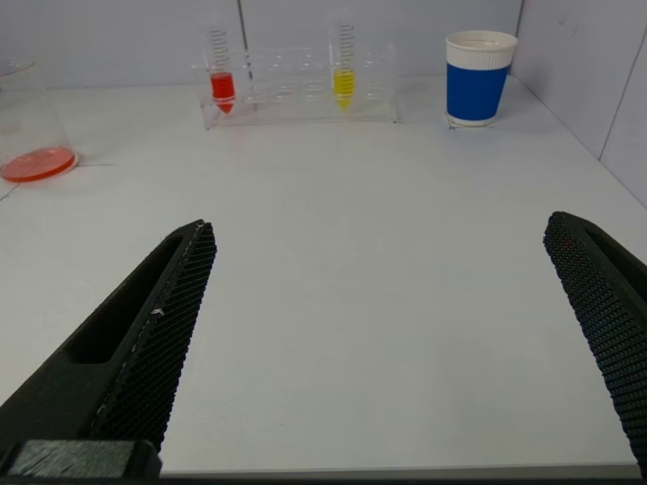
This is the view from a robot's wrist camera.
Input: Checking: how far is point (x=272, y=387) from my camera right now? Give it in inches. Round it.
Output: approximately 10 inches
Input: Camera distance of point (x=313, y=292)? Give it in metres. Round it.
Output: approximately 0.31 metres
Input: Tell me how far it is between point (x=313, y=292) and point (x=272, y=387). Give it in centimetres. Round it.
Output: approximately 8 centimetres
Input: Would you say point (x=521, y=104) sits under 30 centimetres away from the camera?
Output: nope
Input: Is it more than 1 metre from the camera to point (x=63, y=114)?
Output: nope
